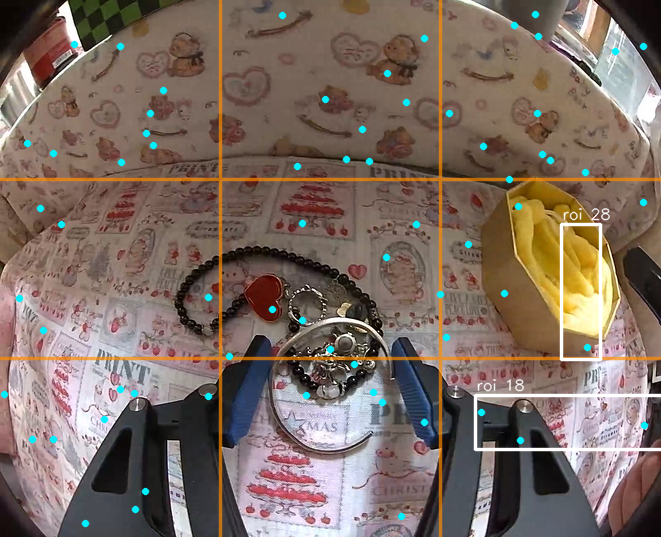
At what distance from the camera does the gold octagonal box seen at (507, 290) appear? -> Approximately 12.0 centimeters.
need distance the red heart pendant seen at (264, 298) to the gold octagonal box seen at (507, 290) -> About 13.6 centimeters, straight-line.
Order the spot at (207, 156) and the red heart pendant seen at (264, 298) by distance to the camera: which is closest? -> Should be the red heart pendant seen at (264, 298).
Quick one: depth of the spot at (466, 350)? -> Estimated at 12.3 centimeters.
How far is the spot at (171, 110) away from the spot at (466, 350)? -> The distance is about 25.7 centimeters.
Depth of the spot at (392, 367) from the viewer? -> 11.5 centimeters or so.
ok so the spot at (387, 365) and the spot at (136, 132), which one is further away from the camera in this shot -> The spot at (136, 132).
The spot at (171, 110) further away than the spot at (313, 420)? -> yep
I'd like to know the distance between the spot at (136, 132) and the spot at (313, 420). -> They're about 24.8 centimeters apart.
